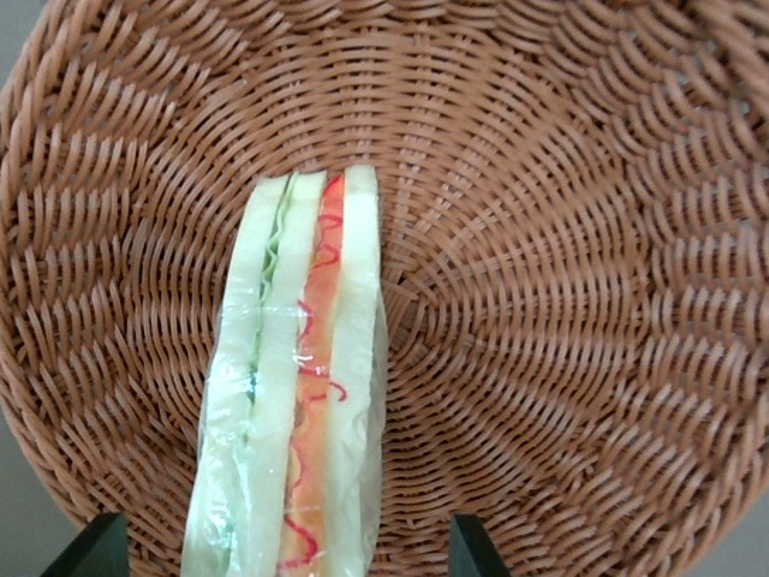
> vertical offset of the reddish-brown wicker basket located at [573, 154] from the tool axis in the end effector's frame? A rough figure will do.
up 12 centimeters
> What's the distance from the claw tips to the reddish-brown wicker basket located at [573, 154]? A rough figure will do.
about 17 centimeters
